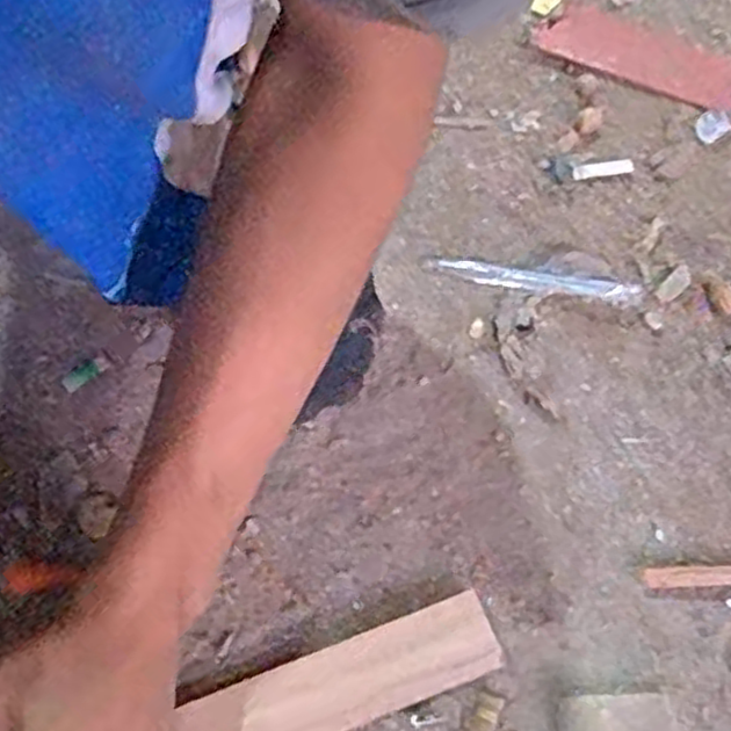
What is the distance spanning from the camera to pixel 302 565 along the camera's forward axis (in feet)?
1.331

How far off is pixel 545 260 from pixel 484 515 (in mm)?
155

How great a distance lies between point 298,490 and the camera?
1.390 feet

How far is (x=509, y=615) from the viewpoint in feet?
1.285

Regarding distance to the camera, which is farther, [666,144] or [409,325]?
[666,144]

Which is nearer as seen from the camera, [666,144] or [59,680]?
[59,680]

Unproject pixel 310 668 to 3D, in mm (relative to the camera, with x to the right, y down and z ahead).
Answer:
(-26, 142, 382)

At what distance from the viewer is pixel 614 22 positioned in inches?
21.94

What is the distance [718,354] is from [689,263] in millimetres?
58

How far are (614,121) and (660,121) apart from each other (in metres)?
0.028

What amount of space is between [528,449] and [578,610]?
83 millimetres

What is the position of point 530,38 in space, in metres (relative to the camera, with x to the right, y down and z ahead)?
(0.105, -0.208, 0.549)

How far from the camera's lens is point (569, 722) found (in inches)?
14.59

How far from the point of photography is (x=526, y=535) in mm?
409

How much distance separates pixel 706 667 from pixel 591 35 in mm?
387

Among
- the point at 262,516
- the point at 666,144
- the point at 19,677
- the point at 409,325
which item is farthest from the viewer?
the point at 666,144

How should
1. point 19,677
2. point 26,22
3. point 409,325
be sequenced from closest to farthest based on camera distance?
1. point 26,22
2. point 19,677
3. point 409,325

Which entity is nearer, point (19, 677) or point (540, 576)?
point (19, 677)

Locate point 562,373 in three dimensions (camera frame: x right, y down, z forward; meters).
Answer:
(0.104, 0.004, 0.443)

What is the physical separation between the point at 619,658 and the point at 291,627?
0.153m

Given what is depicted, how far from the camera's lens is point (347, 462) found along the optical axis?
0.430 meters

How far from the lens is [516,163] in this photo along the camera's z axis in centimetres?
51.2

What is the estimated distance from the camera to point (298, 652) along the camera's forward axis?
386mm
